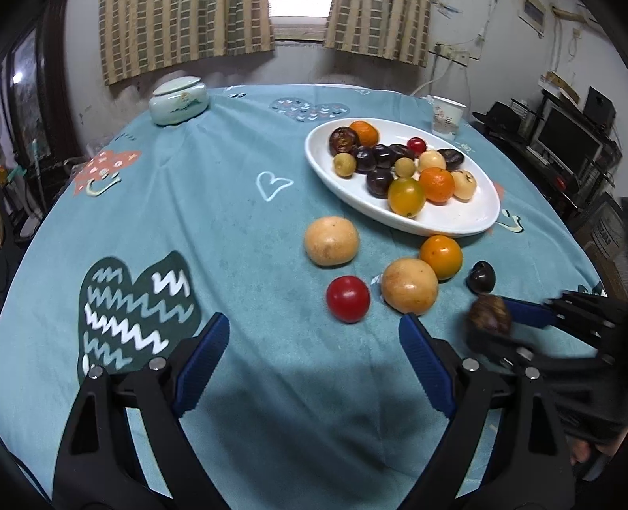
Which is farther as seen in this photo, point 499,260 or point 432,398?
point 499,260

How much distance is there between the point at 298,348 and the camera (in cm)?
15.4

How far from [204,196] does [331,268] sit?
0.160 meters

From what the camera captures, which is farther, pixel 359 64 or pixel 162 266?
pixel 359 64

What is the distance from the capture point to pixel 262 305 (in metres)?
0.171

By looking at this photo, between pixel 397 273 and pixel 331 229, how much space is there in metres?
0.061

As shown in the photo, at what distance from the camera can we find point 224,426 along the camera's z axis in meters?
0.114

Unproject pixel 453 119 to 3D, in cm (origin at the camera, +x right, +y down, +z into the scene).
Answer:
(27.9, -26.8, 37.0)

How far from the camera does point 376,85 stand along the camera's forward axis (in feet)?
3.086

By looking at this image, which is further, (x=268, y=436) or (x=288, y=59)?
(x=288, y=59)

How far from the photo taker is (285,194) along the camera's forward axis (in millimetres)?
250

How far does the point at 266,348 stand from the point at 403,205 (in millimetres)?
168

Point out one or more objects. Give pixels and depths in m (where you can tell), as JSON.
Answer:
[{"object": "lidded ceramic jar", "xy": [179, 101], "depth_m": 0.354}, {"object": "white dish", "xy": [463, 223], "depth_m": 0.236}, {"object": "monitor", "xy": [566, 141]}, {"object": "paper cup", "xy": [448, 116], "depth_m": 0.369}]

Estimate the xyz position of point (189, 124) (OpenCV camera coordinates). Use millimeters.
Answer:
(-239, -247, 371)

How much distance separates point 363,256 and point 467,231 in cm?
10.1

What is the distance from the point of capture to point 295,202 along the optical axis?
0.243 meters

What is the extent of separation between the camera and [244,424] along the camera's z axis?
11.7 cm

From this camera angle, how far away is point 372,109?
1.522 ft
